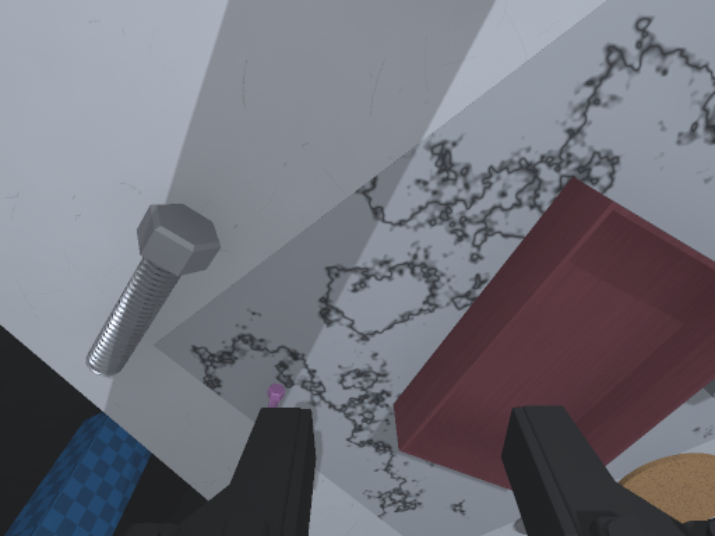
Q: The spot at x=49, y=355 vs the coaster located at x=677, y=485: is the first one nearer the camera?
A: yes
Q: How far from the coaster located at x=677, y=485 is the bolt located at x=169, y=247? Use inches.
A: 15.2 inches
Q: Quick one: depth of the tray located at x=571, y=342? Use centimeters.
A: 24.8 centimeters
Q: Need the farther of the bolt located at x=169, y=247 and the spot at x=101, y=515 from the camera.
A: the spot at x=101, y=515
